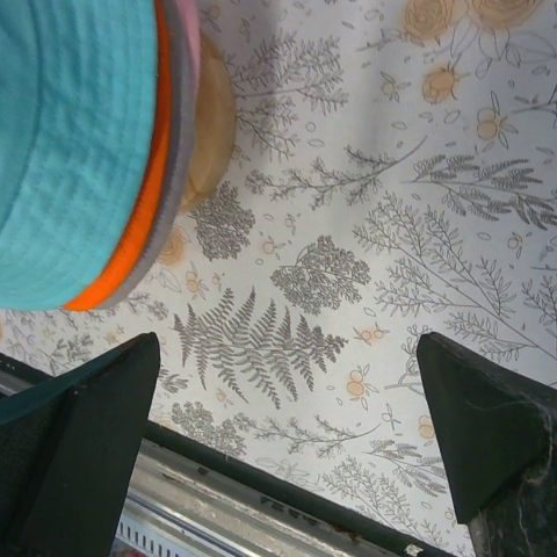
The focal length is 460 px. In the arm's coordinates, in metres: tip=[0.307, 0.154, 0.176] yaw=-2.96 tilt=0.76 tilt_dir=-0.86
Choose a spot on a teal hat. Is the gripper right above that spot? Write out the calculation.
Teal hat: pixel (35, 99)
Spot straight below the gripper: (403, 256)
Error right in the image ≈ -0.117 m
Error up in the image ≈ 0.083 m
Image right, in the arm's axes = (cos(yaw), sin(yaw)) = (cos(-2.96), sin(-2.96)) = (-0.984, -0.181)
Image up, in the arm's axes = (-sin(yaw), cos(yaw)) = (0.181, -0.984)
Move = error right × image right + error up × image up = -0.117 × (-0.984, -0.181) + 0.083 × (0.181, -0.984) = (0.130, -0.060) m
Target = tip + move = (0.307, 0.154) + (0.130, -0.060) = (0.437, 0.094) m
Length of the move = √(0.130² + (-0.060)²) = 0.143 m
Lined up (within 0.02 m)? 0.143 ≥ 0.02, so no
